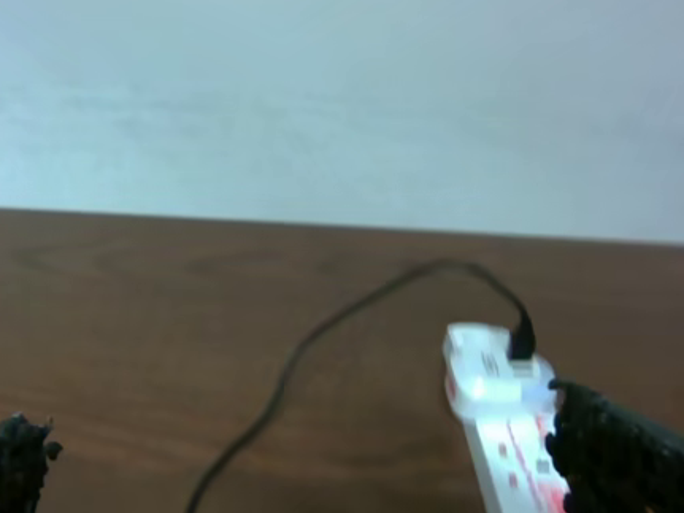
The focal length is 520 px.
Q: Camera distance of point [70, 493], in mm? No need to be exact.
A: Looking through the camera, point [70, 493] is about 312 millimetres away.
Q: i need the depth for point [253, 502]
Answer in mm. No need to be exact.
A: Measured from the camera, point [253, 502] is 323 millimetres away.
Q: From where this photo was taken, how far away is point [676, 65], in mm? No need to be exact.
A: The depth of point [676, 65] is 560 millimetres.
